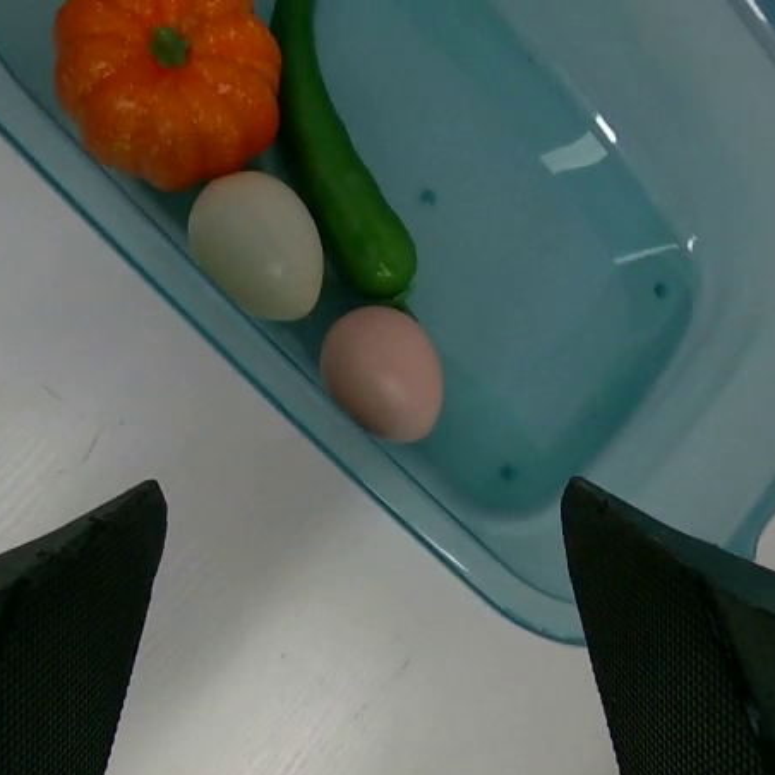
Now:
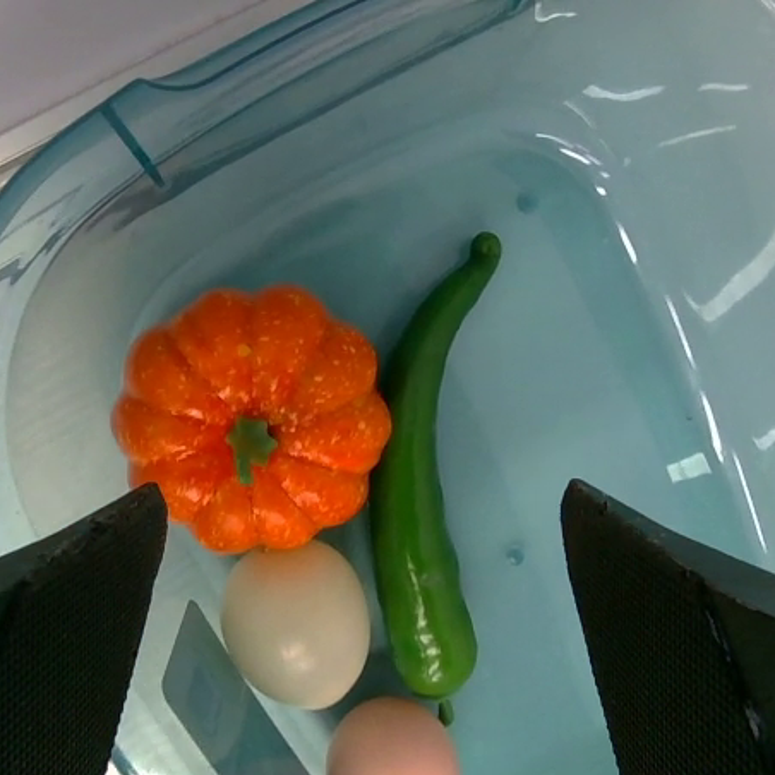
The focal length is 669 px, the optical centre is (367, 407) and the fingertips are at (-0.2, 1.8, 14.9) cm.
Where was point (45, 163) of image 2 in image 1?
out of view
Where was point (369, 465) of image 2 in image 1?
[270, 72]
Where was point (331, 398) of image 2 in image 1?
[220, 3]
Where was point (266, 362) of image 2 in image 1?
out of view
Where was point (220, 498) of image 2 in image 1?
[156, 99]
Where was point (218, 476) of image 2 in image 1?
[149, 81]
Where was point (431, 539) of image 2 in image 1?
[342, 152]
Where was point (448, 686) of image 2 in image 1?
[397, 284]
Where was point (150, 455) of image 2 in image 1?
[86, 80]
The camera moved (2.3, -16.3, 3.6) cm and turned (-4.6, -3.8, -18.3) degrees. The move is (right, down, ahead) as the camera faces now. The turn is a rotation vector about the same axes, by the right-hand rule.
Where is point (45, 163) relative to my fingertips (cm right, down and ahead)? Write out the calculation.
Same point in image 1: out of view, so can't triangulate
Estimated depth ≈ 14.3 cm
Right of the camera = (x − centre x) × depth ÷ focal length = (45 − 367) × 14.3 ÷ 669 = -6.9 cm
Down from the camera = (y − centre y) × depth ÷ focal length = (163 − 407) × 14.3 ÷ 669 = -5.2 cm
From the fingertips = (right, down, depth) − fingertips = (-6.9, -5.2, 14.3) − (-0.2, 1.8, 14.9) = (-6.7, -7.0, -0.6) cm
If I closed now, would that point be between the fingertips? no
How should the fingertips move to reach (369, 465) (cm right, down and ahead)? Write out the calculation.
Same point in image 1: (270, 72)
Lens distortion: small
Without the rotation = (270, 72) rotated by (4.6, 3.8, 18.3) degrees = (434, -4)
Parallax in y = -4 − 465 = -469 px
Pixels from centre = -4 − 407 = -411 px
Depth = (focal length × move down − pixels from centre × move ahead) ÷ parallax = (669 × (-16.3) − (-411) × 3.6) ÷ (-469) = (-10904.7 − (-1479.6)) ÷ (-469) = -9425.1 ÷ (-469) = 20.1 cm
Right of the camera = (x − centre x) × depth ÷ focal length = (369 − 367) × 20.1 ÷ 669 = 0.1 cm
Down from the camera = (y − centre y) × depth ÷ focal length = (465 − 407) × 20.1 ÷ 669 = 1.7 cm
From the fingertips = (right, down, depth) − fingertips = (0.1, 1.7, 20.1) − (-0.2, 1.8, 14.9) = (0.3, -0.1, 5.2) cm
If I closed now, would that point be between the fingertips? no
